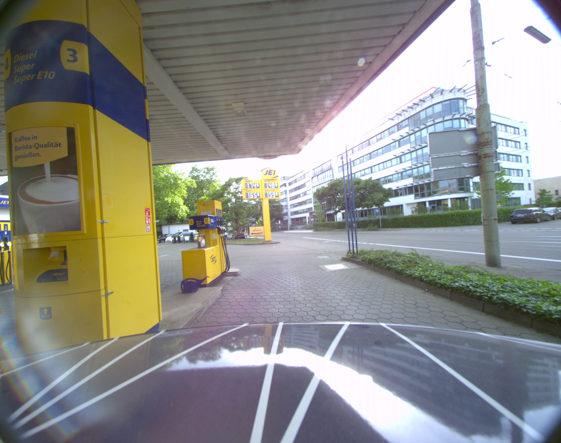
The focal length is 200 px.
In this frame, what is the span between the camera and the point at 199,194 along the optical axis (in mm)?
57295

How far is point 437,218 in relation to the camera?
25.1 metres

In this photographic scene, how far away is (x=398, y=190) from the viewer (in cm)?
4195

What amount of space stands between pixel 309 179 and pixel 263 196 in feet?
164

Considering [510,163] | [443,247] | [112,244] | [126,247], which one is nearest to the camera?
[112,244]

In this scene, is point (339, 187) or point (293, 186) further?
point (293, 186)

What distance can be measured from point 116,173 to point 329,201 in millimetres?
36110

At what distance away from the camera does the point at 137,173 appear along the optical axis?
2570 millimetres

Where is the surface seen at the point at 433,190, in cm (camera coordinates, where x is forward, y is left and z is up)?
(3254, -2509, 556)

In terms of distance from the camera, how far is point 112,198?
2.18 m

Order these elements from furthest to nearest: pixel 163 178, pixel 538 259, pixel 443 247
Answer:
pixel 163 178 → pixel 443 247 → pixel 538 259

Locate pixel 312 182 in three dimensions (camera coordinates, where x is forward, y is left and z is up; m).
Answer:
(66.45, -10.32, 13.91)

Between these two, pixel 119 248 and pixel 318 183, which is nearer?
pixel 119 248

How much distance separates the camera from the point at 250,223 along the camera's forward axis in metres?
27.0

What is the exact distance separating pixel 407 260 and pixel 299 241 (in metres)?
15.8

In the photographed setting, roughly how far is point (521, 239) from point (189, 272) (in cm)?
1799

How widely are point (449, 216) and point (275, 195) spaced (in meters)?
21.7

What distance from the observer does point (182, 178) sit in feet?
118

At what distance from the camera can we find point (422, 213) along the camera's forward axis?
31402 millimetres

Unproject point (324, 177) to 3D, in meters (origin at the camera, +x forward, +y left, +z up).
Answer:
(58.96, -13.01, 13.91)

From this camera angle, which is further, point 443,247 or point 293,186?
point 293,186

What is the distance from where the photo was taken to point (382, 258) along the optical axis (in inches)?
250

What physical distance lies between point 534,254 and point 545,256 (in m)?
0.35
